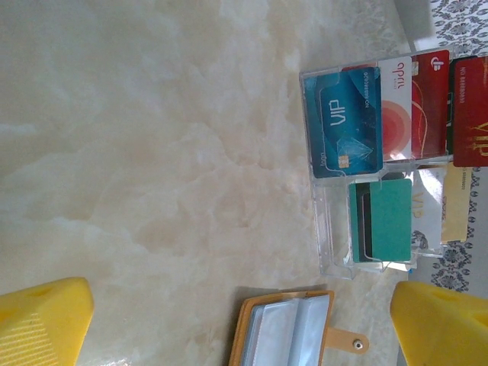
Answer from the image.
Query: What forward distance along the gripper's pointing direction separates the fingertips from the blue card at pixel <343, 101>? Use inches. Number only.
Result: 7.2
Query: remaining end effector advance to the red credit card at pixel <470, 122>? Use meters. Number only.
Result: 0.179
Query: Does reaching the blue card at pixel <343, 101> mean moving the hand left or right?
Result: right
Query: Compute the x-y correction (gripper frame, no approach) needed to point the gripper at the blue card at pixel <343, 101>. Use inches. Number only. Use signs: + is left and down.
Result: -3.3, -1.0
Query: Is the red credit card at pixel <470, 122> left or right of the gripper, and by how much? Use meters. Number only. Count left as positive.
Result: -0.192
